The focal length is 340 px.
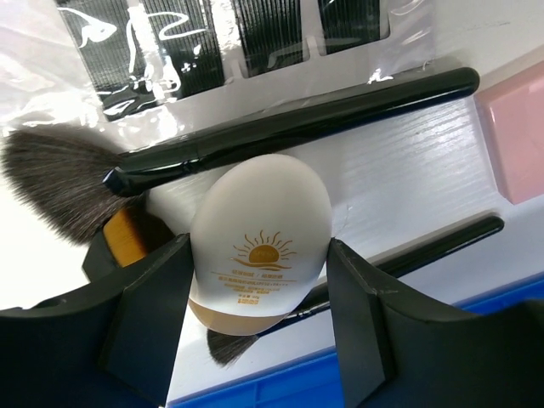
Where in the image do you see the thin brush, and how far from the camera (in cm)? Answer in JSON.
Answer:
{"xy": [408, 254], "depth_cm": 16.7}

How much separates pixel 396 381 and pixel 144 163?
0.117m

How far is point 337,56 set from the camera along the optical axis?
121mm

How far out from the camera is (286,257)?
0.437 feet

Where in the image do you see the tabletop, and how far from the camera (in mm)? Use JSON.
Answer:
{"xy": [399, 184], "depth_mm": 150}

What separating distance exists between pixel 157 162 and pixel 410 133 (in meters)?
0.105

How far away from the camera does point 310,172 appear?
12.7 centimetres

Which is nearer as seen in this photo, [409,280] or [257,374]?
[409,280]

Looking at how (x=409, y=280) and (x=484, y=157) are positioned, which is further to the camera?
(x=409, y=280)

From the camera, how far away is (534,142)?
0.129 metres

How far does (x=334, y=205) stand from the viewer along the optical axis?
15.7 centimetres

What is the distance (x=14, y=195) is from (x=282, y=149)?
129 mm

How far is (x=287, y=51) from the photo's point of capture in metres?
0.120

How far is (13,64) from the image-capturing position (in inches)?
4.84

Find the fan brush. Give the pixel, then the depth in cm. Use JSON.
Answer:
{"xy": [297, 118], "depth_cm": 12.8}

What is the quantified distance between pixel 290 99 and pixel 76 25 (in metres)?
0.080

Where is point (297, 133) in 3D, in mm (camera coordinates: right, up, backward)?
(10, 28, -129)

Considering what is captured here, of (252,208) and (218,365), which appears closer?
(252,208)

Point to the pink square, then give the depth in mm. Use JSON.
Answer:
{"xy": [513, 127], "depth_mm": 126}

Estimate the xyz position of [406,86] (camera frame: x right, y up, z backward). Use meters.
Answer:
(0.049, 0.044, -0.121)

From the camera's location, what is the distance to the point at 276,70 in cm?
12.3
